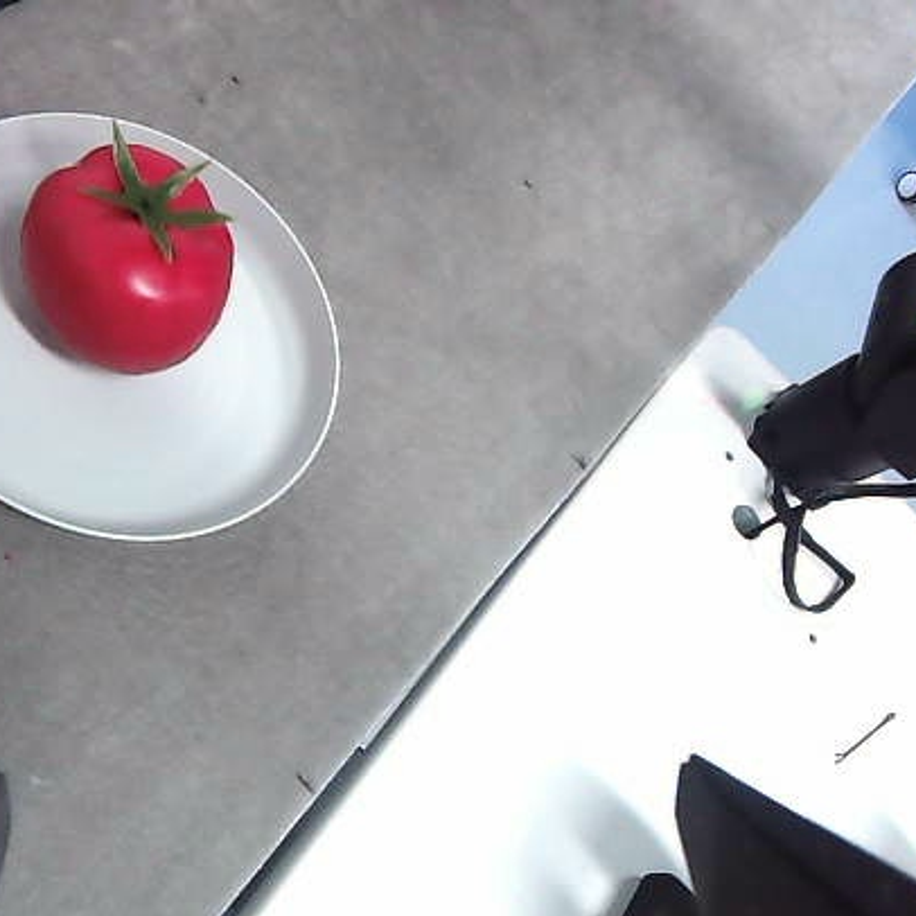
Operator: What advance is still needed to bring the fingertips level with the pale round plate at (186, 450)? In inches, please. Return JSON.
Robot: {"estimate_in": 11.8}
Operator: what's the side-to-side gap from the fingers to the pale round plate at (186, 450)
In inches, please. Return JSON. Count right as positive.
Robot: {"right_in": -2.6}
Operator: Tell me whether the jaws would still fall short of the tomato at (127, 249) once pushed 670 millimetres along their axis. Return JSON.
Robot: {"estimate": false}
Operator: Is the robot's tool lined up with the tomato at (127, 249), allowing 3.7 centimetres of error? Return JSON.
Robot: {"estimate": false}
